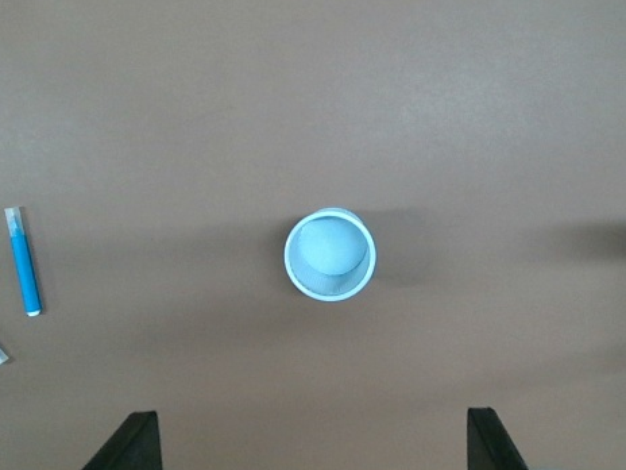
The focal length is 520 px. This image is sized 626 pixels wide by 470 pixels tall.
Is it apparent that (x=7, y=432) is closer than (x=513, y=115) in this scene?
No

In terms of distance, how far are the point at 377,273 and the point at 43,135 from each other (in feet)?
1.382

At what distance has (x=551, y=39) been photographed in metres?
0.550

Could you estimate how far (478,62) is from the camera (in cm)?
56.2

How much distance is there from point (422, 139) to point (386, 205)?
85mm

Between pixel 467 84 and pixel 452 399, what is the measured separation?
36.9cm

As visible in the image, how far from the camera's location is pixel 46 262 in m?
0.650

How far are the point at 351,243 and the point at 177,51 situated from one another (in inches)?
11.53

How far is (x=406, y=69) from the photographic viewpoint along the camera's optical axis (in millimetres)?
571

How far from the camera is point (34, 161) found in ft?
2.077

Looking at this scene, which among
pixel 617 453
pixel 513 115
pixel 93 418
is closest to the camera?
pixel 513 115

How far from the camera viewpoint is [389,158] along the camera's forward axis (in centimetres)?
58.8

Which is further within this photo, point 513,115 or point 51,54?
point 51,54

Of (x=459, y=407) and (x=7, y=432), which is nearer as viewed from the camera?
(x=459, y=407)

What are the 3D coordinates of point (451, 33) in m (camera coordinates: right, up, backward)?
(0.152, 0.222, -0.560)

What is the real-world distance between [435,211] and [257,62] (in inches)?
10.31

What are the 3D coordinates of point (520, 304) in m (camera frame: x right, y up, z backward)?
(0.243, -0.081, -0.597)

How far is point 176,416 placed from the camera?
2.176ft

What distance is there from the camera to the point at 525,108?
56.3 cm

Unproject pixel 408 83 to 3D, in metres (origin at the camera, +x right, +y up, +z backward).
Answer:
(0.106, 0.169, -0.573)

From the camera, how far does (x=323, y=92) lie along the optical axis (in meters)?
0.585

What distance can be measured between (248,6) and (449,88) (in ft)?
0.791

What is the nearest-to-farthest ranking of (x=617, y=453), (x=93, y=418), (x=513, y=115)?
(x=513, y=115) → (x=617, y=453) → (x=93, y=418)
